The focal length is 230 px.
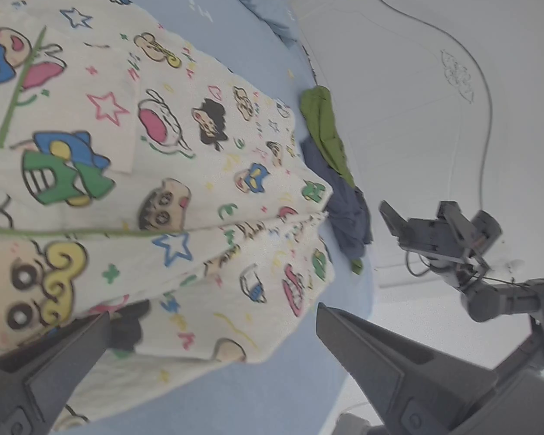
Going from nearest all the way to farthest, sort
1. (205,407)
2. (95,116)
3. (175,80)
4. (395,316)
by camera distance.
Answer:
(95,116) → (205,407) → (175,80) → (395,316)

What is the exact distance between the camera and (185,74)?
17.6cm

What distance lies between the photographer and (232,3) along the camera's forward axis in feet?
1.215

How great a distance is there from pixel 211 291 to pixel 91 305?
0.281 ft

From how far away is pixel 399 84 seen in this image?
769mm

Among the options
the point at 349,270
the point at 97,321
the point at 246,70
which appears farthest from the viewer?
the point at 349,270

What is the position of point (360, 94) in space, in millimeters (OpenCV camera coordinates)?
(383, -485, 849)

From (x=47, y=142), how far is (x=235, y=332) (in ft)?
0.540

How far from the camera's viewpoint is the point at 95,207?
91mm

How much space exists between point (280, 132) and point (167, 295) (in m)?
0.310

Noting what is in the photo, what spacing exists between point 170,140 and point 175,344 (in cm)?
13.7

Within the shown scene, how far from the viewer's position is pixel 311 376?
11.27 inches

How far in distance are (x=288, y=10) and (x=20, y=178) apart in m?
0.875

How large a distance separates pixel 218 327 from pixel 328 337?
0.076m

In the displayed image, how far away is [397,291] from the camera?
2.650 feet

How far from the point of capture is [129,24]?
123 millimetres

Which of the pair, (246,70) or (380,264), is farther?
(380,264)

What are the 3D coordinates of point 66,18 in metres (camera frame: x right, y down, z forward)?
(-0.131, -0.139, 0.076)

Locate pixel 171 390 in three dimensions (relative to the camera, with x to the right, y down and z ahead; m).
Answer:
(-0.056, 0.112, 0.113)

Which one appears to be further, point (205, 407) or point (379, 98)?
point (379, 98)

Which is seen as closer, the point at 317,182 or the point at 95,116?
the point at 95,116

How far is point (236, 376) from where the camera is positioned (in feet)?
0.533

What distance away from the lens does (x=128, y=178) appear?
11.2 cm
